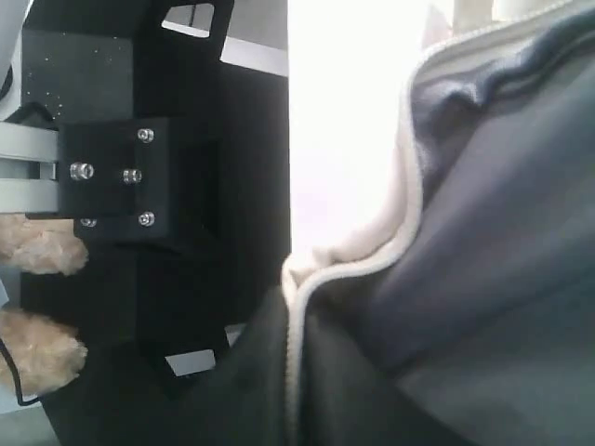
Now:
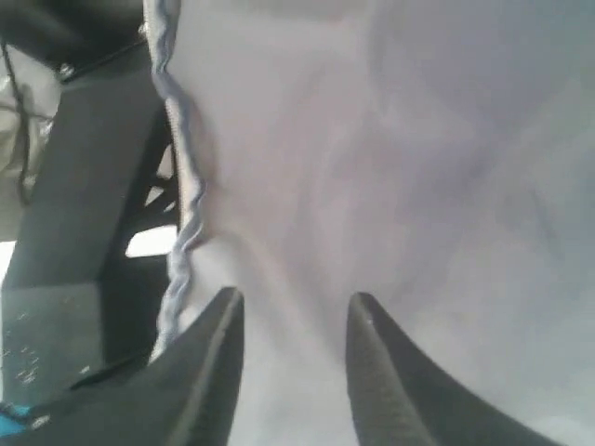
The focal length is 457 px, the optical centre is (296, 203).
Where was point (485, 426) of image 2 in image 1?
on the gripper
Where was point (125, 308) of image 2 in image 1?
[157, 80]
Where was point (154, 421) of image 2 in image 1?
on the gripper
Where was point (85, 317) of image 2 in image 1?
[116, 76]
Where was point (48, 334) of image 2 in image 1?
[76, 85]
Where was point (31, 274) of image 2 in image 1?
[61, 17]
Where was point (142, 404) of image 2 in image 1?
on the gripper
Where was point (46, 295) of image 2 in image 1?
[76, 44]
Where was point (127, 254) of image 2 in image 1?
[165, 21]
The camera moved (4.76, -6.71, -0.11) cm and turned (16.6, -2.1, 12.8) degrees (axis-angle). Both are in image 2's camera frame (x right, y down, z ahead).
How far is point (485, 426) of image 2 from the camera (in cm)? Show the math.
Match in image 1: it moves with the camera, so can't triangulate
Depth by eye ≈ 6.5 cm
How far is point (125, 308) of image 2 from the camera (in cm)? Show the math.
Match in image 1: (157, 80)
Lens distortion: small
Corrected for the turn = (157, 80) rotated by (-16.6, 2.1, -12.8) degrees = (170, 245)
Parallax in y = 245 - 308 = -63 px
Pixels from centre = 245 - 203 = 42 px
Depth = (focal length · move down - pixels from centre · move ahead) / parallax = (457 · (-6.71) - 42 · (-0.11)) / (-63) = (-3066.47 - (-4.62)) / (-63) = -3061.85 / (-63) = 48.6 cm
